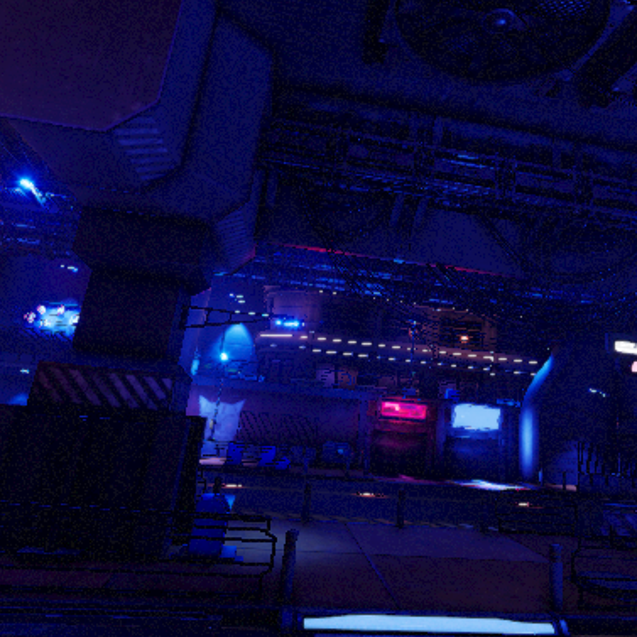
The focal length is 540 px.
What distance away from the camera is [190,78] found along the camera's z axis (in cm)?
1185

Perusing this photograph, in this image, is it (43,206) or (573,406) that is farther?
(573,406)

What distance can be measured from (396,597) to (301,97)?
13.4m

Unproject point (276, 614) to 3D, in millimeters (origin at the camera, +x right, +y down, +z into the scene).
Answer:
(-584, 4697, 9873)

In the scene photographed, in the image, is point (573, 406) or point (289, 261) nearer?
point (289, 261)

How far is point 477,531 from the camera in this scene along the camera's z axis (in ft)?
58.2

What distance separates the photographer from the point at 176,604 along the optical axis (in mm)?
9906

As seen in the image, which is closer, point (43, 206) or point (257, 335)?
point (43, 206)

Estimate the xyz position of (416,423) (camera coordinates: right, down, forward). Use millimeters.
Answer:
(6780, 6781, 37285)

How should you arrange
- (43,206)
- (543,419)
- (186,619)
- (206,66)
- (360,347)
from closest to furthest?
(186,619)
(206,66)
(43,206)
(543,419)
(360,347)

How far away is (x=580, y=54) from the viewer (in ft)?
36.9

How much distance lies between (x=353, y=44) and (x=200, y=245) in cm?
679

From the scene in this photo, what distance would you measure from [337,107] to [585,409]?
1182 inches

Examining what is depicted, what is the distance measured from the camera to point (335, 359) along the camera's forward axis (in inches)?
1734

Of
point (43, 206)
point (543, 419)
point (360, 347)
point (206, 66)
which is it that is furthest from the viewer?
point (360, 347)

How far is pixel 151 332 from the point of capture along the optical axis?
1409cm

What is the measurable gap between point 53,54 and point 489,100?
38.1ft

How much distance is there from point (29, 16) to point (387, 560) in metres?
13.5

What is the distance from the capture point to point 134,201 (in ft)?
43.2

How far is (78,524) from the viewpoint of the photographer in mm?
12394

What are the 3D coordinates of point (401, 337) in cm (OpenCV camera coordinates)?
(694, 129, 4442)

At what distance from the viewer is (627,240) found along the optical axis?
19033mm

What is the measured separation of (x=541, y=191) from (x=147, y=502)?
12945 mm
